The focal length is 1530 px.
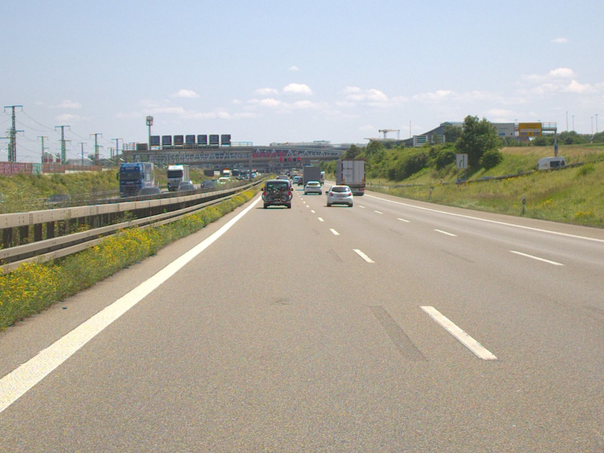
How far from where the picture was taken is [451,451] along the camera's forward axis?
28.9 ft

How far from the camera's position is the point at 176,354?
1372cm

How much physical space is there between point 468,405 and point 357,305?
8.74 metres

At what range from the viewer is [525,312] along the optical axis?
18.4 m

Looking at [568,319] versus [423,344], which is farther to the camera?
[568,319]

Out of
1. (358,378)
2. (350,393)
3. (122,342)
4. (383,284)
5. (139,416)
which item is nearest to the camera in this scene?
(139,416)

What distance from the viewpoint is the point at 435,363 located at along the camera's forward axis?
13.1 metres

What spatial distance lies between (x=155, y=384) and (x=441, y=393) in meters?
2.19

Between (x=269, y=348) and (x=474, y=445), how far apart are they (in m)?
5.46

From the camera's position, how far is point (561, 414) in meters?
10.2

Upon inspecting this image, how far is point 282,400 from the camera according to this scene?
10.8 m

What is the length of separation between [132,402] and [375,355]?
142 inches

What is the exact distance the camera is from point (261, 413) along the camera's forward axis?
10.2 meters

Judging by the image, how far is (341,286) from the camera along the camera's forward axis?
899 inches

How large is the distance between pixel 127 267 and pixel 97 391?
14.6 m

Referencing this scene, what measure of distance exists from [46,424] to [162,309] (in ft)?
29.0

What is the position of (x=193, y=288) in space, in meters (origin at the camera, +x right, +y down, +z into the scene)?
(-1.58, 0.90, 22.27)

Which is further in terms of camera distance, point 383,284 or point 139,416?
point 383,284

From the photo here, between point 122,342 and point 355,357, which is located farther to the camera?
point 122,342

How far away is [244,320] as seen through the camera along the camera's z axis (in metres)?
17.1

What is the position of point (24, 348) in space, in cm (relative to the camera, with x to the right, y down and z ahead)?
(-255, 112, 1407)

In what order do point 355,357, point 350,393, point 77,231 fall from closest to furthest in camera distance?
point 350,393 < point 355,357 < point 77,231

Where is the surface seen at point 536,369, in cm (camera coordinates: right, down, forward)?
(195, 118, 1272)
